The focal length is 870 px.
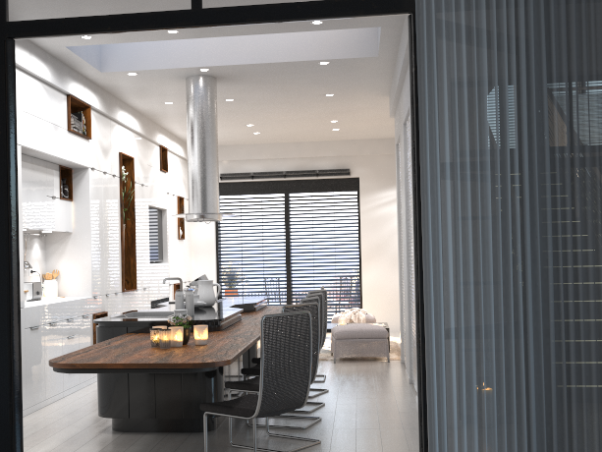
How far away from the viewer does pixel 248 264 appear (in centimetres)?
1555

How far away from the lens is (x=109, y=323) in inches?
259

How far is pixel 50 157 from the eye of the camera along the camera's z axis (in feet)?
27.9

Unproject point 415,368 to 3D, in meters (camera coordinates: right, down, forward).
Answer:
(1.11, 1.38, 8.52)

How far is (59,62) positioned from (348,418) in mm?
4428

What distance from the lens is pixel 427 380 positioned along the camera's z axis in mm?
2474

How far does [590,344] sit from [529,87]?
717mm

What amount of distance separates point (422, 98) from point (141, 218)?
9.71 metres

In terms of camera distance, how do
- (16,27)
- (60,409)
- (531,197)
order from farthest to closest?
1. (60,409)
2. (16,27)
3. (531,197)

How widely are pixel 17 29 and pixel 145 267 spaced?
30.6 ft

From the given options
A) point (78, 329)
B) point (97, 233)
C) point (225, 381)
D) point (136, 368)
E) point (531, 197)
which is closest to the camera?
point (531, 197)

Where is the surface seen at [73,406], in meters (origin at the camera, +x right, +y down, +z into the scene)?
(-2.12, 1.68, 7.93)

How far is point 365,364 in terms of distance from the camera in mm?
10830

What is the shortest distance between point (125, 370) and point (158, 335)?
0.78 meters

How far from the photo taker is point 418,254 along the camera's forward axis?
2.72 meters

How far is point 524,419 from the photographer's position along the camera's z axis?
242 centimetres

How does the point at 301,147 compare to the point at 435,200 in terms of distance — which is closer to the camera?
the point at 435,200

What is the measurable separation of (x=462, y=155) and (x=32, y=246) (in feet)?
24.5

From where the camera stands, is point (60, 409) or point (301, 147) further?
point (301, 147)

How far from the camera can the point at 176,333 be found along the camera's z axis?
5445 mm

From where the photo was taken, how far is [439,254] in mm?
2455

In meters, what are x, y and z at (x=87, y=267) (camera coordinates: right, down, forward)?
(-2.36, 0.46, 9.50)

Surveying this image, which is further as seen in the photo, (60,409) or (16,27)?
(60,409)
